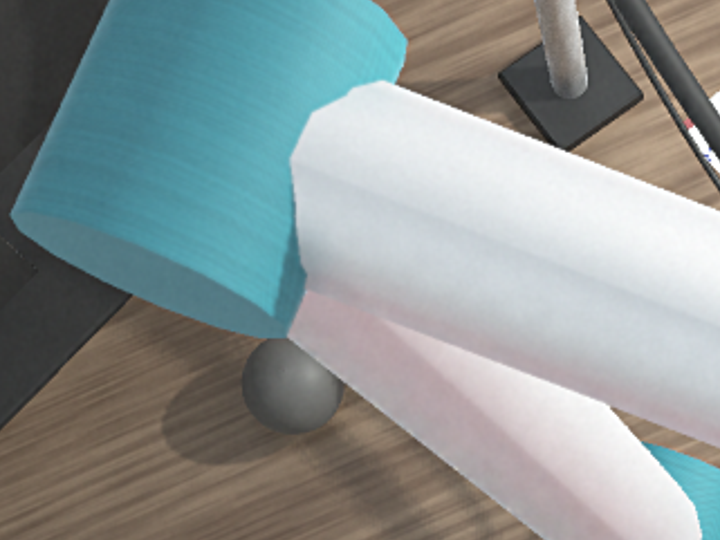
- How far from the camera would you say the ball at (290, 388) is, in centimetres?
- 113.8 cm
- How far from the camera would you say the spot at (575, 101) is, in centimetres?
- 120.7 cm
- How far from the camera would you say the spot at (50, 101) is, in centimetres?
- 117.0 cm
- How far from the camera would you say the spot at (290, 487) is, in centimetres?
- 118.2 cm
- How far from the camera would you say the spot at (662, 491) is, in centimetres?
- 86.0 cm
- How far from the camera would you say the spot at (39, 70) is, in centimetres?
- 113.7 cm
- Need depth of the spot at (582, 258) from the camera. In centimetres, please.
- 50.1 cm
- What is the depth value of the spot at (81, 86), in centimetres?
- 51.6 cm
